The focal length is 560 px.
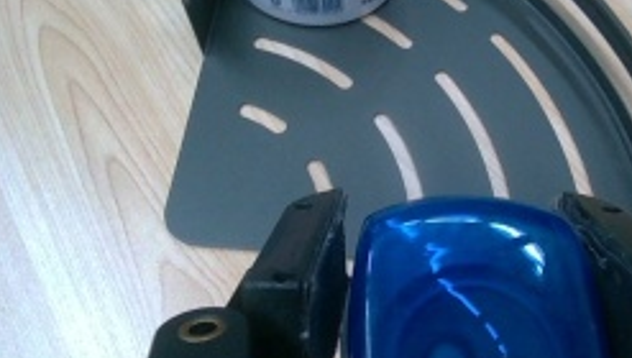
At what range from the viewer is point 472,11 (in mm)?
296

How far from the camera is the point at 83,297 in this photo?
24.3 centimetres

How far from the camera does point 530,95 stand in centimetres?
27.2

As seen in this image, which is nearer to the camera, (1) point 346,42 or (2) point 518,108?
(2) point 518,108

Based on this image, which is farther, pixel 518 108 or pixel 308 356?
pixel 518 108

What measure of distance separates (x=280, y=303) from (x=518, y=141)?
8.51 inches

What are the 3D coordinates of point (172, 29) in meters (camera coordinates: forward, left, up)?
(0.303, 0.072, 0.076)

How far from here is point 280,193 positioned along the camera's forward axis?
0.845 feet

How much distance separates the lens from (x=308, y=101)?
0.278 m

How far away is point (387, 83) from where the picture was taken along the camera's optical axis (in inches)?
11.04

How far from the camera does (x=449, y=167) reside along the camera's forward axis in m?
0.258

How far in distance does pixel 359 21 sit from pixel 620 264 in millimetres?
244

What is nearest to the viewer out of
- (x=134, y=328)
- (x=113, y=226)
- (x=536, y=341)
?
(x=536, y=341)

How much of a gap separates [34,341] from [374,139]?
0.167 meters

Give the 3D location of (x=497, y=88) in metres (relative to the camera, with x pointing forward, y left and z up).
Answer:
(0.275, -0.092, 0.046)

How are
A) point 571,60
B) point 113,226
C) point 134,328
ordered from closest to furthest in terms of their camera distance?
point 134,328 → point 113,226 → point 571,60

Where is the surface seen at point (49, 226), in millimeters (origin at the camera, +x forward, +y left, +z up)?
(259, 114, -21)

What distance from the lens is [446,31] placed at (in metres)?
0.292

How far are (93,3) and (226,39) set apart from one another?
0.244 feet

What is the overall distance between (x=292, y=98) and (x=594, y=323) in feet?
0.719

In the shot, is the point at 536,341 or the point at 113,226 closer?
the point at 536,341

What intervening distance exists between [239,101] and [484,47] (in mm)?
129

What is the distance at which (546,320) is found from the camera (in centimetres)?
7.5
